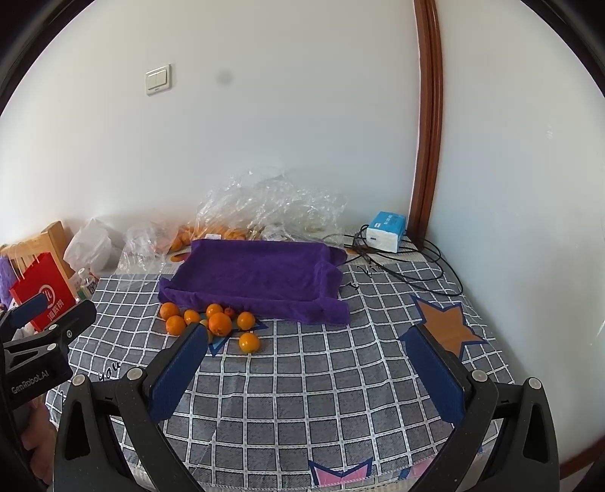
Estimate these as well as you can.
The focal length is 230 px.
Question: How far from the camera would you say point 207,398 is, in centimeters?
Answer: That's 27.5 cm.

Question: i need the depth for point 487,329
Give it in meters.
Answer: Roughly 0.374 m from the viewpoint.

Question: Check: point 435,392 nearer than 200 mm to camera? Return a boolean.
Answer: true

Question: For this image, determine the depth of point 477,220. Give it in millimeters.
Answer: Roughly 453 mm from the viewpoint.

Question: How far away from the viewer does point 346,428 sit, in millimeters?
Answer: It's 246 mm away.

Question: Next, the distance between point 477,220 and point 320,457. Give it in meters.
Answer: Straight line: 0.577 m.

